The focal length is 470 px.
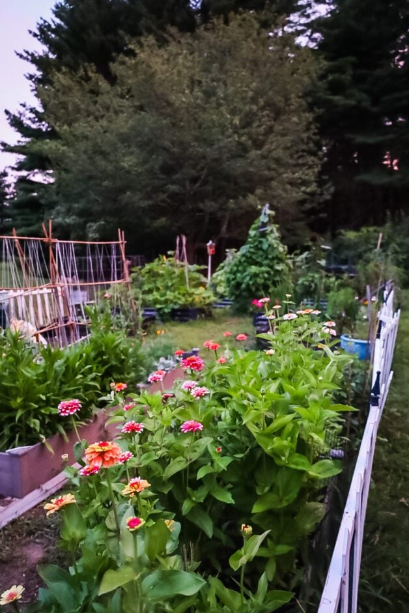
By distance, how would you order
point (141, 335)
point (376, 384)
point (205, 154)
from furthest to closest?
point (205, 154) → point (141, 335) → point (376, 384)

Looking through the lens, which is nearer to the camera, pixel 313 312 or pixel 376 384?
pixel 376 384

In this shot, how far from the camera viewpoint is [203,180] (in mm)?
12026

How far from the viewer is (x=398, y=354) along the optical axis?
4.47m

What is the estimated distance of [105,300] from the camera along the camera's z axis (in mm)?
5272

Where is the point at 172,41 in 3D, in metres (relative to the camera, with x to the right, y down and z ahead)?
(-0.84, -6.89, 12.43)

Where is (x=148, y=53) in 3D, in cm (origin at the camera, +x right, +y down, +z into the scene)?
(-139, -634, 1195)

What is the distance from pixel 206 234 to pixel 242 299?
696 cm

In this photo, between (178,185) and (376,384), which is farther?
(178,185)

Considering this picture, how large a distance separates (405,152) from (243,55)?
5876mm

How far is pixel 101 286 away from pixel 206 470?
230 inches

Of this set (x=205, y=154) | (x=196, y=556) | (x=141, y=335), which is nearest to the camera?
(x=196, y=556)

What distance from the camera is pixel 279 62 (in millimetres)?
12563

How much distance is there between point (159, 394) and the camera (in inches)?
57.3

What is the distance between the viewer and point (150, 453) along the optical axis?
1197 mm

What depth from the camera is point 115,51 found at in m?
14.5

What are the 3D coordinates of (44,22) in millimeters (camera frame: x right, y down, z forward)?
(-4920, -8733, 14693)

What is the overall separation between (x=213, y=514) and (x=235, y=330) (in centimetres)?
442

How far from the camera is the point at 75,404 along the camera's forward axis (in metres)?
1.19

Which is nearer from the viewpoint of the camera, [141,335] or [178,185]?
[141,335]

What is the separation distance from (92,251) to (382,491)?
1288cm

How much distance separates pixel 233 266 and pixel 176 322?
1.14 m

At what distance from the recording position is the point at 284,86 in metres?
12.4
